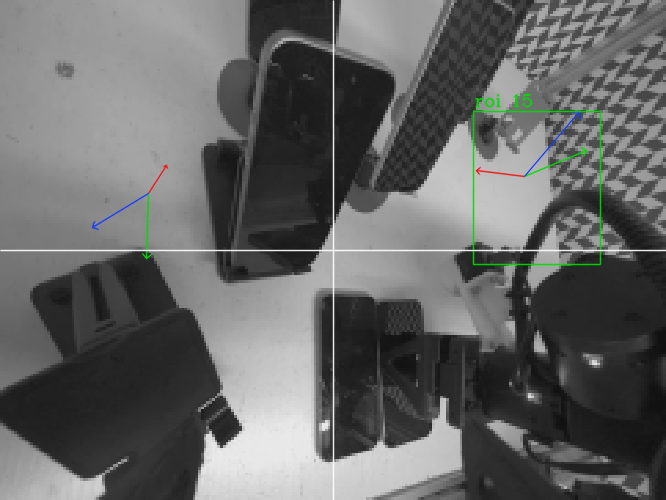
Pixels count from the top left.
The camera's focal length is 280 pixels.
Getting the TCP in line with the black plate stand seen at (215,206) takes 0.093 meters left and 0.027 meters up.
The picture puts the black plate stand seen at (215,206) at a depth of 0.241 meters.
